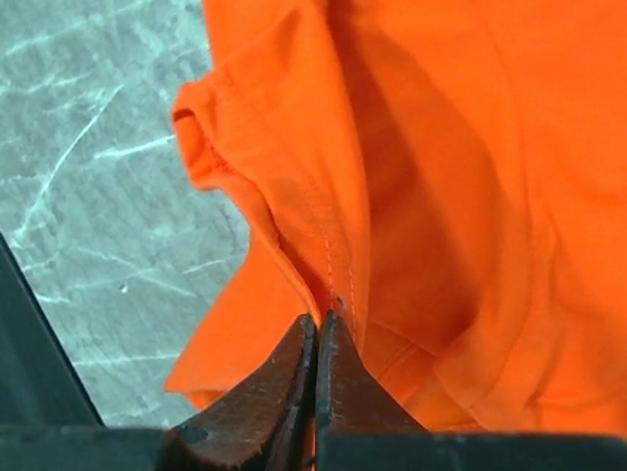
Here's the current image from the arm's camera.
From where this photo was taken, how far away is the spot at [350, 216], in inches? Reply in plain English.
The range from the camera to the spot at [350, 216] is 7.8 inches.
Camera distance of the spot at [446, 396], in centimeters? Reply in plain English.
The depth of the spot at [446, 396] is 26.3 centimeters.
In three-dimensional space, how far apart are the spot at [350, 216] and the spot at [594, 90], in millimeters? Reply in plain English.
distance from the spot at [350, 216] to the spot at [594, 90] is roughly 119 millimeters
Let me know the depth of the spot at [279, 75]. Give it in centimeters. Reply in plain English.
Along the camera's viewing axis, the spot at [279, 75] is 23.9 centimeters out.
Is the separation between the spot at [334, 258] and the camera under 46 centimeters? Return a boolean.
True
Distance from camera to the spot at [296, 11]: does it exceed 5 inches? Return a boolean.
True
